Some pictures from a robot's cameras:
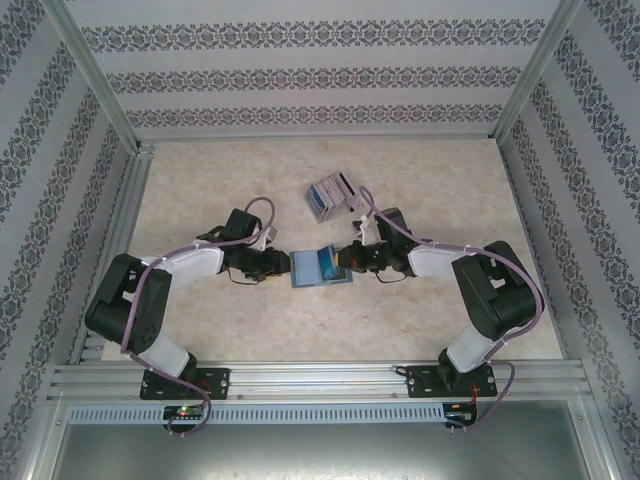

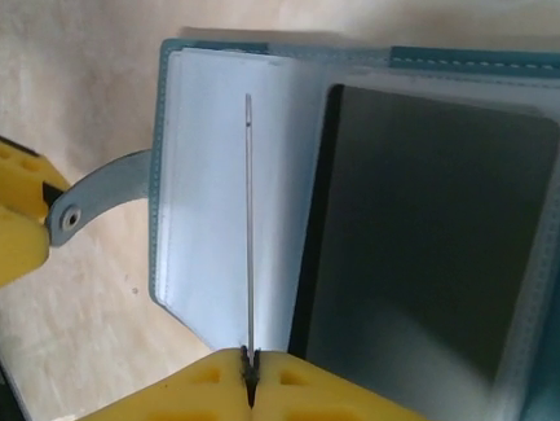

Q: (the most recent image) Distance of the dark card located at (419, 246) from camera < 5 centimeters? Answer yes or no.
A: No
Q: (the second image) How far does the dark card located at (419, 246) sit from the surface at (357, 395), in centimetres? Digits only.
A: 4.2
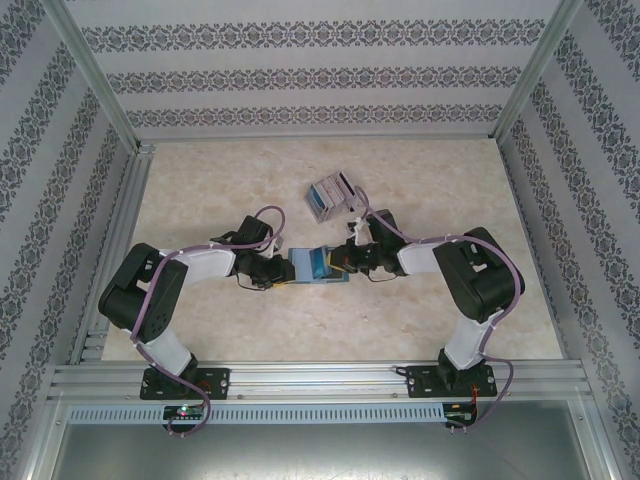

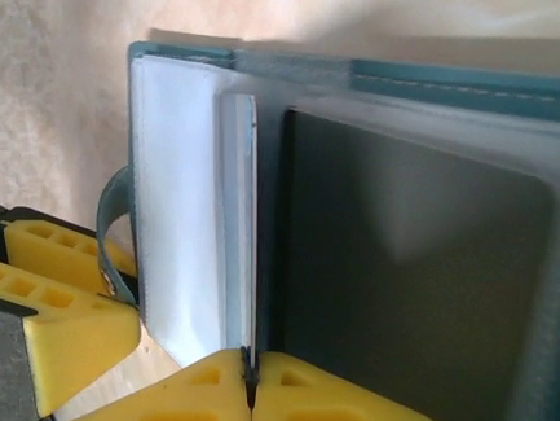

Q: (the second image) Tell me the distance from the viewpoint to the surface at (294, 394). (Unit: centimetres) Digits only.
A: 7.4
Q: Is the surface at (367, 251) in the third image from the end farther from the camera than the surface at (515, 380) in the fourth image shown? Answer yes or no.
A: Yes
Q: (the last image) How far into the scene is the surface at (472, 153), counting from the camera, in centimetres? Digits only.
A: 7.6
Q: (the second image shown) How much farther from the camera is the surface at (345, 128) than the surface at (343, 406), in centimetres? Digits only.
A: 4.8
